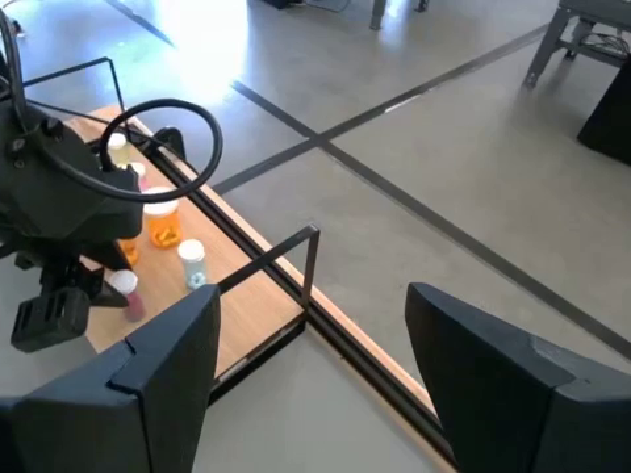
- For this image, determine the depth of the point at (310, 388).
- Around 45.9 centimetres.
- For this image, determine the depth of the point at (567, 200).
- Around 200.7 centimetres.
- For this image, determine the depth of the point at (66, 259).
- Around 32.2 centimetres.
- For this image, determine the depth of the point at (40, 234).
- Around 23.1 centimetres.
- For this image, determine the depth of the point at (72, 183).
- Around 24.2 centimetres.
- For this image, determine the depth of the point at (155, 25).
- Around 295.9 centimetres.
